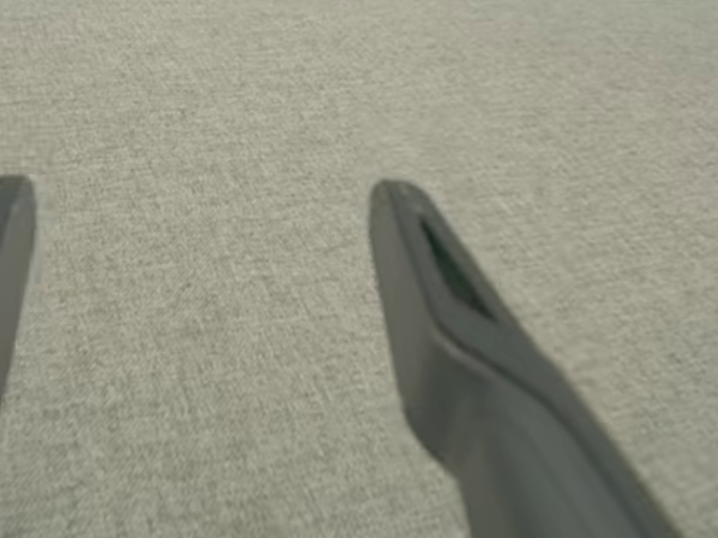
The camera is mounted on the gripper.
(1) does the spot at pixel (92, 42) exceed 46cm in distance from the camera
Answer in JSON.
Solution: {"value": false}
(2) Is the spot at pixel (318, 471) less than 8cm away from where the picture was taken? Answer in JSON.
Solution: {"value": false}
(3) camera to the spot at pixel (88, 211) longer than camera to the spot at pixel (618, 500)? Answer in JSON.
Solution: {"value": true}
